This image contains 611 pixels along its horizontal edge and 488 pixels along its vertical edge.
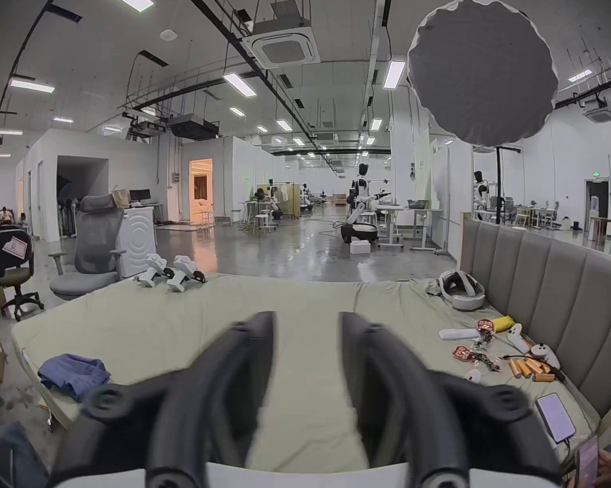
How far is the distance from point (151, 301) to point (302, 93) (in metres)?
8.339

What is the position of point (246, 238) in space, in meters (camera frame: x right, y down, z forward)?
(-1.349, -0.107, 5.101)

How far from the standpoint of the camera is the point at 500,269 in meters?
0.716

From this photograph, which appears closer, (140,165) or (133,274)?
(133,274)

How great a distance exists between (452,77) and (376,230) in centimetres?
352.1

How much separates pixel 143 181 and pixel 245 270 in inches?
243.11

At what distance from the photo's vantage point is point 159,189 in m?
6.703

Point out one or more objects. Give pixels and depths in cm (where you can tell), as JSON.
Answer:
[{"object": "grey office chair", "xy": [97, 245]}, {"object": "crumpled blue garment", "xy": [74, 371]}, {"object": "pale green sheet", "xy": [297, 302], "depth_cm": 101.2}, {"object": "grey padded headboard", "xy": [572, 289]}, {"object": "phone", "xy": [554, 417]}]

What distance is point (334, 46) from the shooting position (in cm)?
458.3

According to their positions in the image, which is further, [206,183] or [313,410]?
[206,183]

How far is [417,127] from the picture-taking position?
17.339 ft

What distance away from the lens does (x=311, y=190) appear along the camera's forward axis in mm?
7521

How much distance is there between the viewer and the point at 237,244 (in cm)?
447.1

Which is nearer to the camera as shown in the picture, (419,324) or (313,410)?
(313,410)

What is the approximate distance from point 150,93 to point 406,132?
8.353m

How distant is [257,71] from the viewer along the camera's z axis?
3.742 meters

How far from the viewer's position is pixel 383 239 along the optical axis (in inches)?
169.38

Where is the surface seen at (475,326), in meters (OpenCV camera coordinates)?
(0.622, 0.323, 0.661)
